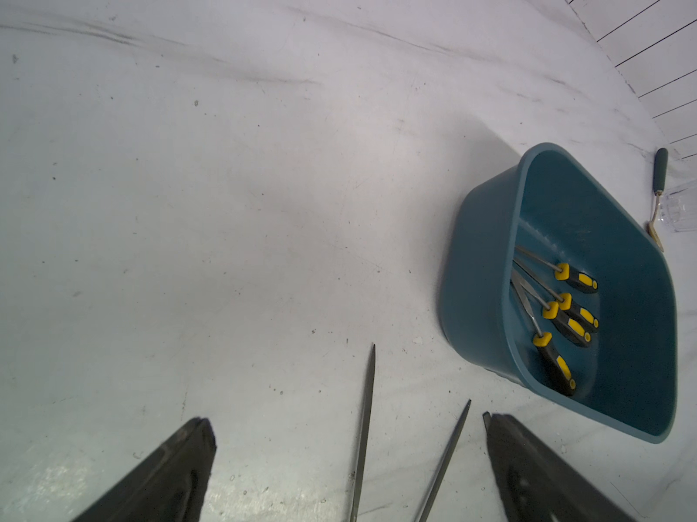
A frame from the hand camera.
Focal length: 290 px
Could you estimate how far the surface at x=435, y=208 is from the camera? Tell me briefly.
Maybe 24.3 centimeters.
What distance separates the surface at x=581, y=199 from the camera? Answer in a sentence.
I'd say 25.3 centimeters.
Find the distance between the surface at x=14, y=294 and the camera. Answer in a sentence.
The surface at x=14, y=294 sits about 11.8 centimeters away.
